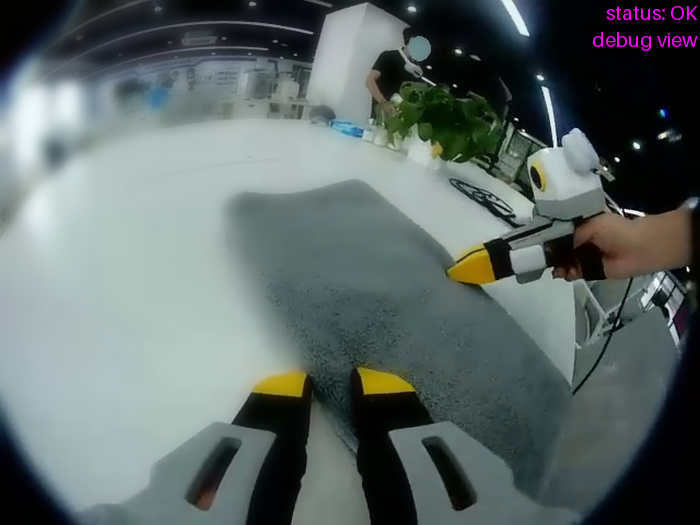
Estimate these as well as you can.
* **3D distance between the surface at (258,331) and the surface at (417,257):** 14.9 centimeters
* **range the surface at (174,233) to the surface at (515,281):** 43.4 centimeters
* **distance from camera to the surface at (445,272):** 20.2 centimeters
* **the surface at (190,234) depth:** 19.1 centimeters
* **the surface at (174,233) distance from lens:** 18.7 centimeters
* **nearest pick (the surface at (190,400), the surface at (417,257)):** The surface at (190,400)
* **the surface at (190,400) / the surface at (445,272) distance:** 22.3 centimeters
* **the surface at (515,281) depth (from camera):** 27.0 centimeters
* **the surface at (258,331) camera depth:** 13.9 centimeters
